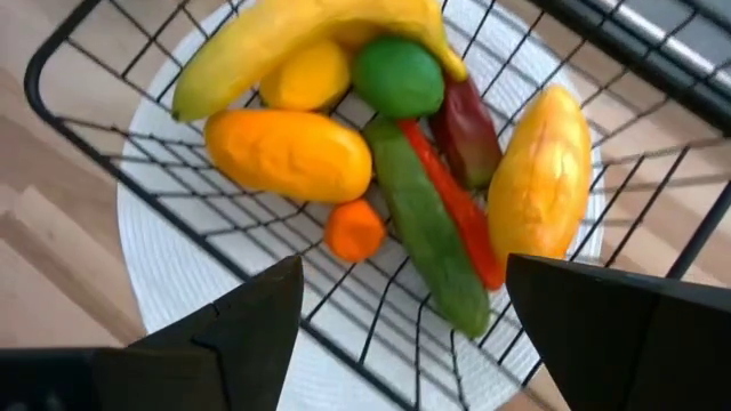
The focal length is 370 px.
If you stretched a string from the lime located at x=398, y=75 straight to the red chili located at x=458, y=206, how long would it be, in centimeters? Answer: 9.3 cm
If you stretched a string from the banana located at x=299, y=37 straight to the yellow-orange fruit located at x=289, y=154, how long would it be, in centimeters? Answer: 7.1 cm
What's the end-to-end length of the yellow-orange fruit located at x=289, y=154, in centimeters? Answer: 10.9 cm
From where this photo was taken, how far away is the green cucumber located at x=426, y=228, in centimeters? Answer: 24.2 cm
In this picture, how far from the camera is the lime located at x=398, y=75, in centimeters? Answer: 23.3 cm
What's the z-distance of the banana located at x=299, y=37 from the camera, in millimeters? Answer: 221 mm
